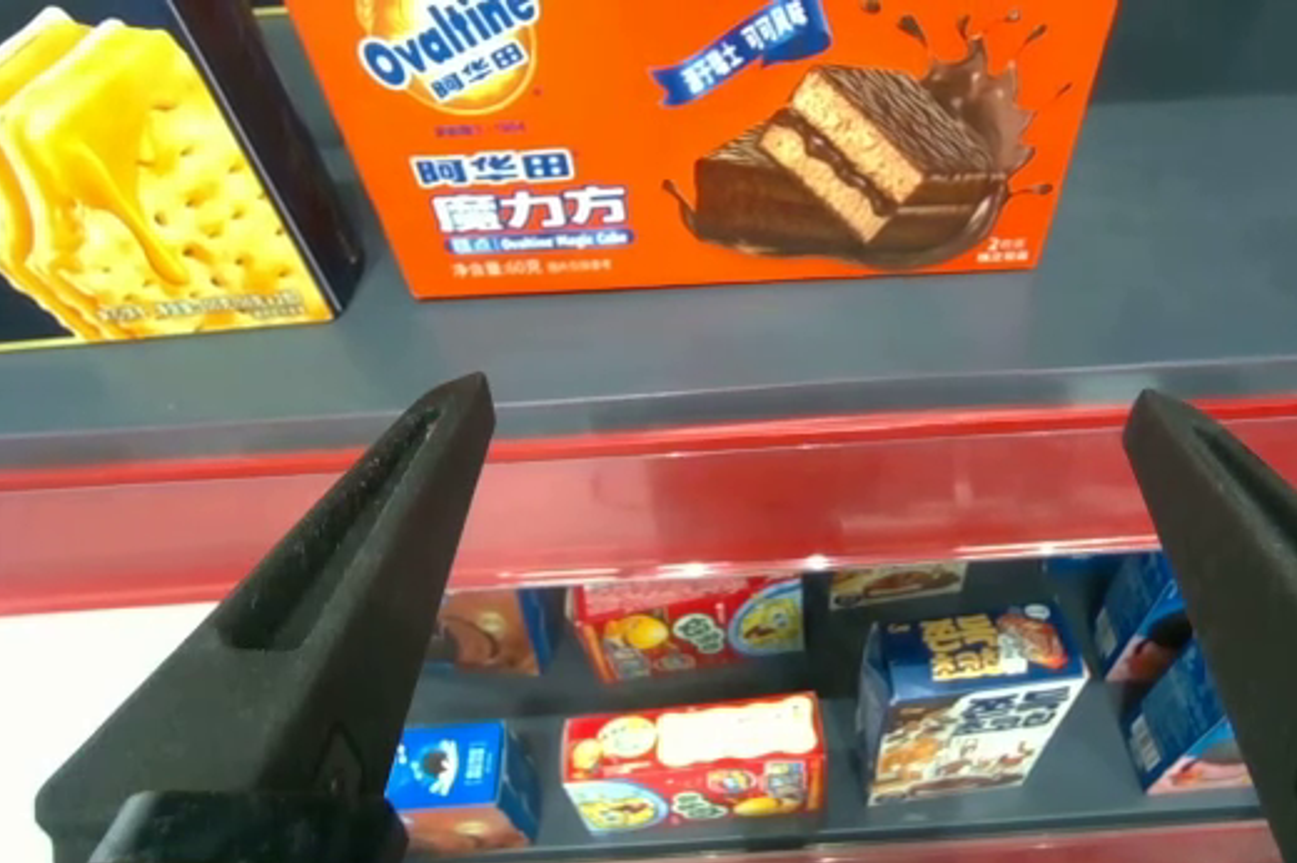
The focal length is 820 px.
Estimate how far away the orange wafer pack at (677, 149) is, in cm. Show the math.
True size ≈ 17.6 cm
Edges: (350, 149), (1073, 149)
Size in pixels = 1073 − 350 = 723 px
Depth = focal length × true size ÷ size in pixels = 820 × 17.6 ÷ 723 = 20.0 cm
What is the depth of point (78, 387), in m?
0.212
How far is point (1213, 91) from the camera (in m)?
0.289
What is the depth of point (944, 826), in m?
0.504
